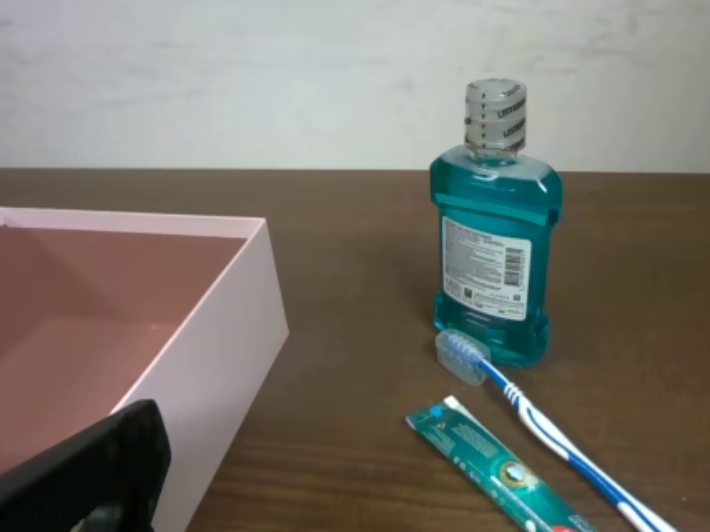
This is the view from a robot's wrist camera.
Please report the left/right offset of the blue-and-white toothbrush at pixel column 464, row 354 from the gripper.
right: 2.3 cm
Verify: TCP axis passes within 2 cm of the teal bottle at pixel column 497, row 188. (Y/N)
N
camera to the teal toothpaste tube at pixel column 449, row 426 distance pls
approx. 29.5 cm
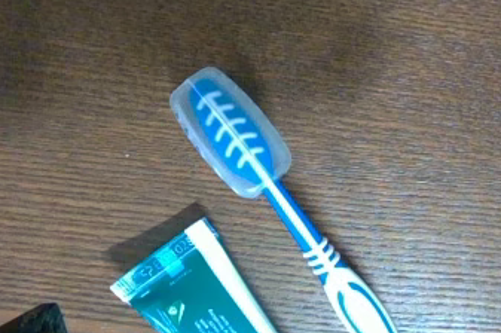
Please report the left/right offset of the teal toothpaste tube at pixel column 186, row 290 from the gripper.
left: 3.4 cm
Verify: TCP axis passes within 2 cm of the blue-and-white toothbrush at pixel column 229, row 128. (Y/N)
N
camera to the blue-and-white toothbrush at pixel column 229, row 128 distance pls
approx. 12.8 cm
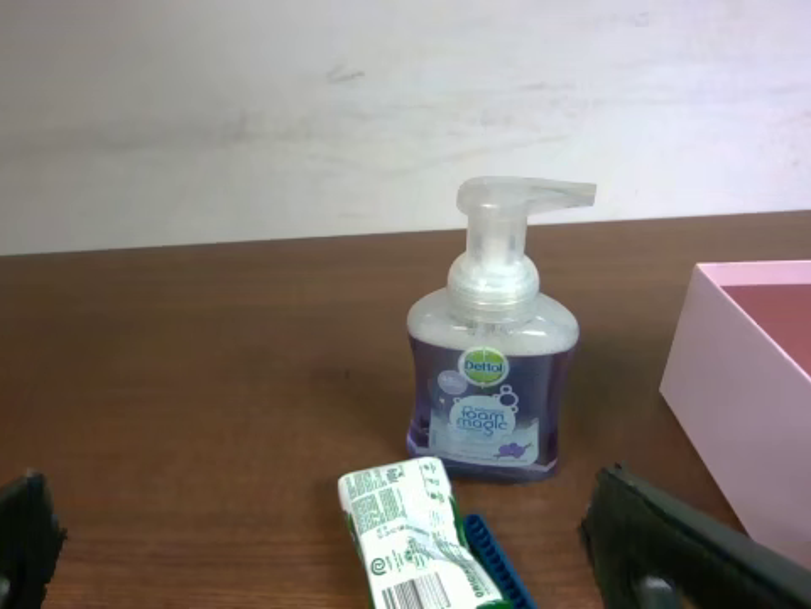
Please report the left/right offset of the pump bottle at pixel column 495, row 335 from the gripper.
right: 7.9 cm
camera to the pump bottle at pixel column 495, row 335 distance pls
approx. 25.5 cm
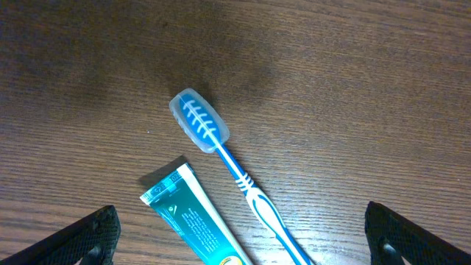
Please report the left/right offset of the blue toothbrush at pixel column 202, row 124 from the gripper.
left: 1.7 cm
camera to the teal toothpaste tube at pixel column 177, row 199 distance pls
approx. 14.5 cm
